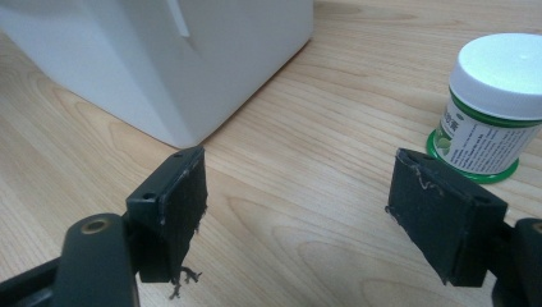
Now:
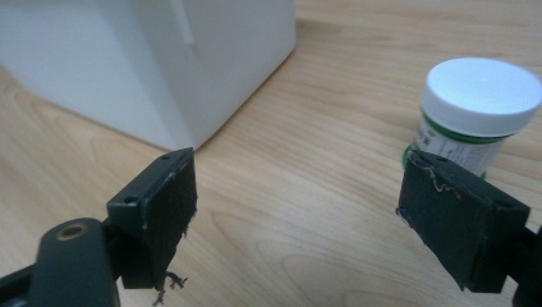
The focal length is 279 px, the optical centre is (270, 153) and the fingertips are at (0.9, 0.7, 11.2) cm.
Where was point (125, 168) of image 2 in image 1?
[143, 152]
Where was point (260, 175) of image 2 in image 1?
[276, 160]
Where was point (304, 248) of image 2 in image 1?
[322, 235]
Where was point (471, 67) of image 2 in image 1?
[508, 43]
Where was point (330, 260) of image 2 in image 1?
[348, 247]
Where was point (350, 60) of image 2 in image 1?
[372, 41]
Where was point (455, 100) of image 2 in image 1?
[489, 80]
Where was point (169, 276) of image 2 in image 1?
[184, 271]
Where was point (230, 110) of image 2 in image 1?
[245, 94]
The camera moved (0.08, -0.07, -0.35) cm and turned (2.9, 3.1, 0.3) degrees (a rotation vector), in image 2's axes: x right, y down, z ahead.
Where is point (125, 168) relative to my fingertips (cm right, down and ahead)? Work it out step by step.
Match in image 1: (143, 152)
Lens distortion: small
With the camera's turn undone = (143, 152) rotated by (-2.9, -3.1, -0.3) degrees = (124, 167)
Parallax in x = 124 - 125 = -1 px, too small to triangulate
Depth: about 18.6 cm
Right of the camera = (x - centre x) * depth / focal length = (125 - 270) * 18.6 / 279 = -9.7 cm
Down from the camera = (y - centre y) * depth / focal length = (168 - 153) * 18.6 / 279 = 1.0 cm
Offset = (right, down, depth) - fingertips = (-9.7, 1.0, 18.6) - (0.9, 0.7, 11.2) = (-10.6, 0.3, 7.4) cm
Between the fingers? no
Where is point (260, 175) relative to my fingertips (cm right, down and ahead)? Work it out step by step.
Match in image 1: (276, 160)
Lens distortion: small
With the camera's turn undone = (276, 160) rotated by (-2.9, -3.1, -0.3) degrees = (261, 174)
Parallax in x = 261 - 260 = 1 px, too small to triangulate
Depth: about 16.6 cm
Right of the camera = (x - centre x) * depth / focal length = (260 - 270) * 16.6 / 279 = -0.6 cm
Down from the camera = (y - centre y) * depth / focal length = (175 - 153) * 16.6 / 279 = 1.3 cm
Offset = (right, down, depth) - fingertips = (-0.6, 1.3, 16.6) - (0.9, 0.7, 11.2) = (-1.5, 0.6, 5.4) cm
Between the fingers? no
